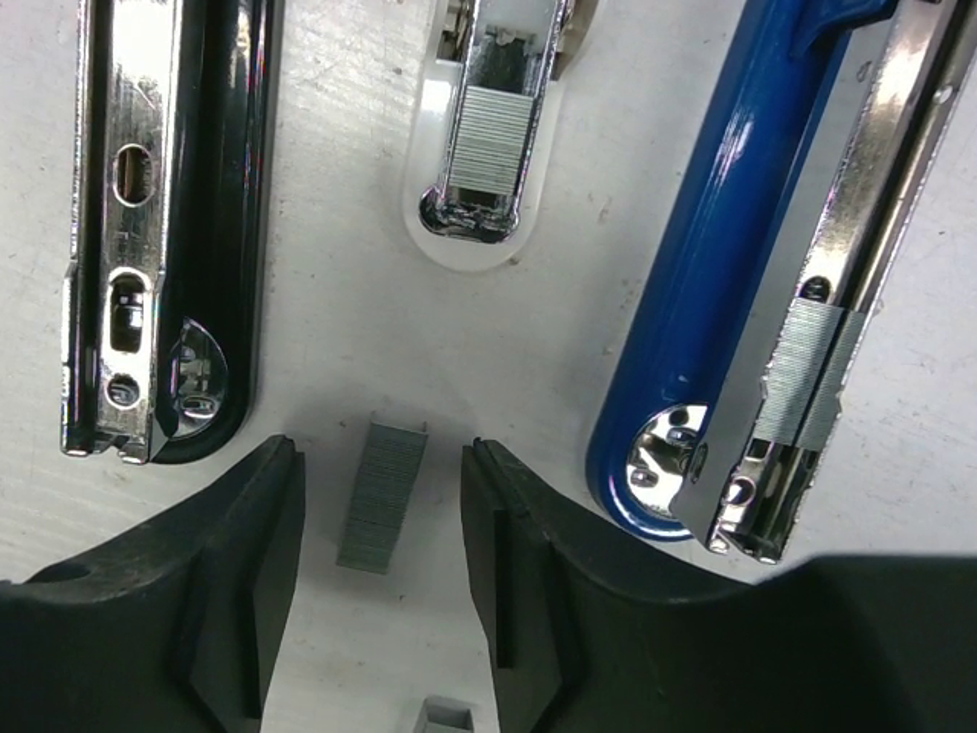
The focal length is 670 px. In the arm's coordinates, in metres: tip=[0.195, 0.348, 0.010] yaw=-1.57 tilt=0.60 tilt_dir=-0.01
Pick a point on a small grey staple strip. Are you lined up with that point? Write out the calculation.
Small grey staple strip: at (393, 446)
Where the gripper would land, going straight down: (381, 444)
Gap right in the image: about 0.002 m
Gap up in the image: about -0.001 m
Image right, in the arm's axes = (cos(yaw), sin(yaw)) = (cos(-1.57), sin(-1.57)) = (0.001, -1.000)
Image up, in the arm's axes = (-sin(yaw), cos(yaw)) = (1.000, 0.001)
Move = gap right * image right + gap up * image up = 0.002 * (0.001, -1.000) + (-0.001) * (1.000, 0.001) = (-0.001, -0.002) m
Goal = tip + move = (0.195, 0.348) + (-0.001, -0.002) = (0.194, 0.346) m
Distance to move = sqrt((-0.001)^2 + (-0.002)^2) = 0.002 m
Lined up (within 0.02 m)? 0.002 < 0.02, so yes
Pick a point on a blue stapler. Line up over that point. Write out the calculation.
Blue stapler: at (846, 69)
Where the gripper would land, going straight down: (381, 444)
Gap right in the image: about 0.078 m
Gap up in the image: about 0.077 m
Image right, in the arm's axes = (cos(yaw), sin(yaw)) = (cos(-1.57), sin(-1.57)) = (0.001, -1.000)
Image up, in the arm's axes = (-sin(yaw), cos(yaw)) = (1.000, 0.001)
Move = gap right * image right + gap up * image up = 0.078 * (0.001, -1.000) + 0.077 * (1.000, 0.001) = (0.077, -0.078) m
Goal = tip + move = (0.195, 0.348) + (0.077, -0.078) = (0.272, 0.270) m
Distance to move = sqrt(0.077^2 + (-0.078)^2) = 0.110 m
Lined up before moving (within 0.02 m)? 0.110 >= 0.02, so no
